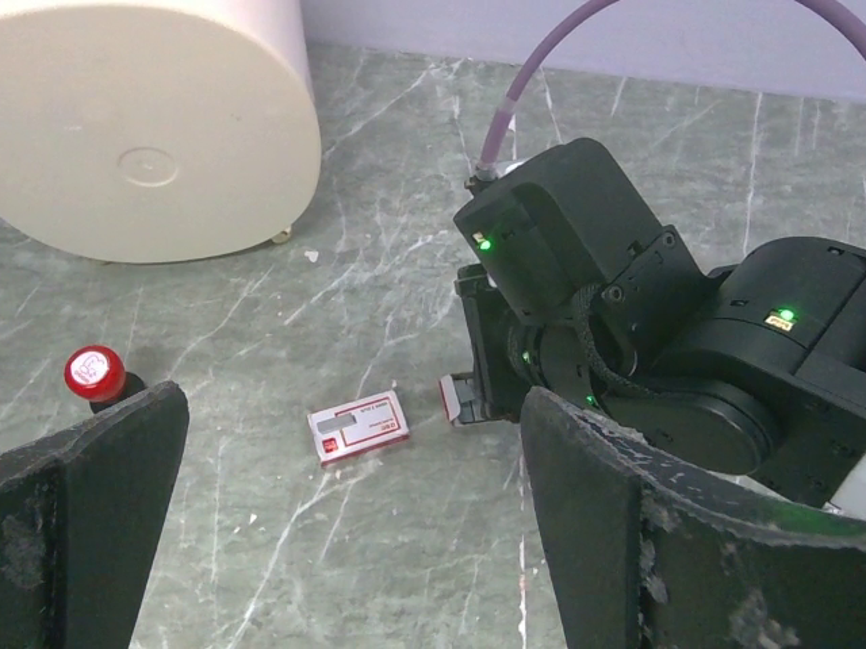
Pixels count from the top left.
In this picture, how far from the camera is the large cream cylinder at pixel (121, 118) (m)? Approximately 0.339 m.
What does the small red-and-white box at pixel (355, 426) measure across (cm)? Approximately 3.7 cm.
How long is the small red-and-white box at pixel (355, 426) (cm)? Approximately 6.6 cm.
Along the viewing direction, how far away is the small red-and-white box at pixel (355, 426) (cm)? Approximately 42.9 cm.
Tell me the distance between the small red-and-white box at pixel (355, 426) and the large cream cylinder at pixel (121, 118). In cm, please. Approximately 25.3 cm.
